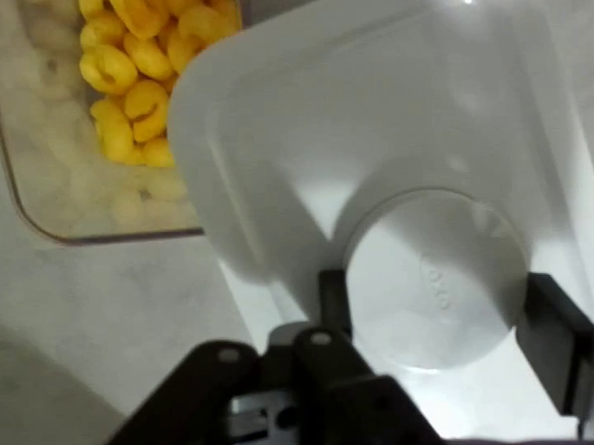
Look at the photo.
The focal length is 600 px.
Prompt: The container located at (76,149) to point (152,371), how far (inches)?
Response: 6.5in

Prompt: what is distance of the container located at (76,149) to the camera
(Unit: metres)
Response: 0.395m

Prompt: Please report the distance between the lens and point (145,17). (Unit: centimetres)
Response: 32.5cm

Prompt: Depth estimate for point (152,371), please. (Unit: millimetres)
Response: 442mm

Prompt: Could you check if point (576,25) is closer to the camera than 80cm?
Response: yes

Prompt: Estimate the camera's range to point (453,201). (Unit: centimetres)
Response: 15.4cm

